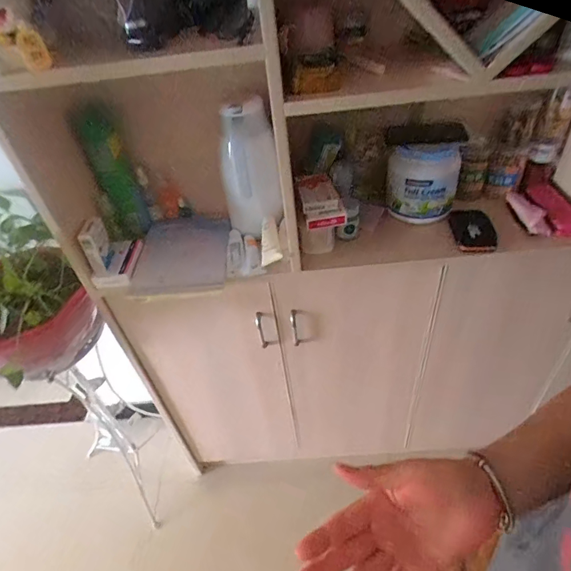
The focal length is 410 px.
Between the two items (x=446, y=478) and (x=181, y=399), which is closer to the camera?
(x=446, y=478)

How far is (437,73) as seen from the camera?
0.578 metres

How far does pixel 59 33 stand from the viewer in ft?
2.146

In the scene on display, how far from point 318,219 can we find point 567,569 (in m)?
0.584

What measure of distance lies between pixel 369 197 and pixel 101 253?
0.547 m

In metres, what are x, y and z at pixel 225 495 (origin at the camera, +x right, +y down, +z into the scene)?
(-0.212, 0.739, 1.440)

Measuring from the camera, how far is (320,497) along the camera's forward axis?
1.465 meters

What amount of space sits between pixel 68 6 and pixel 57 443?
5.046 feet

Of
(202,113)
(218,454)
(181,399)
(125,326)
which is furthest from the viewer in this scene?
(218,454)

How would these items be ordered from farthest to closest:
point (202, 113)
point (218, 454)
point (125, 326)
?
point (218, 454), point (125, 326), point (202, 113)

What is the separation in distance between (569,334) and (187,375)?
945 millimetres

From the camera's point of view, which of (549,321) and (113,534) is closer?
(549,321)

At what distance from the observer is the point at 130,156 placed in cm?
84.6

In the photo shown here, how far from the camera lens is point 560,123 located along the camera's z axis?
32.45 inches

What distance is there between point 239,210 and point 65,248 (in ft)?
1.109

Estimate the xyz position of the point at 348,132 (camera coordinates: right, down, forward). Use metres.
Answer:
(0.116, -0.282, 0.756)

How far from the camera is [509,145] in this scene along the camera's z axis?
834mm

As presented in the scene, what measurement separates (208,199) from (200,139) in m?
0.148

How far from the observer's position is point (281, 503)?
146.0cm

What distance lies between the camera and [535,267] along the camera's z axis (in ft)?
2.687

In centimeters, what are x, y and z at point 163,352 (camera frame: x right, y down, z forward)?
(-29.0, 15.8, 97.2)

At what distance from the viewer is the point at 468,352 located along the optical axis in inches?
42.44
